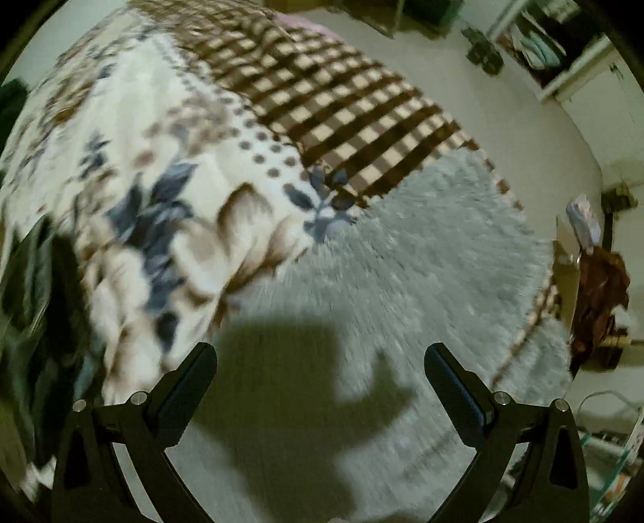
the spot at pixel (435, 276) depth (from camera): 0.12 m
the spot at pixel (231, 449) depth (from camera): 0.10 m
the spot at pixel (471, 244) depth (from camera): 0.13 m
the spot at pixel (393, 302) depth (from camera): 0.12 m
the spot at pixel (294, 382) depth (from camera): 0.11 m
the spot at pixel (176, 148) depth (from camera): 0.11 m
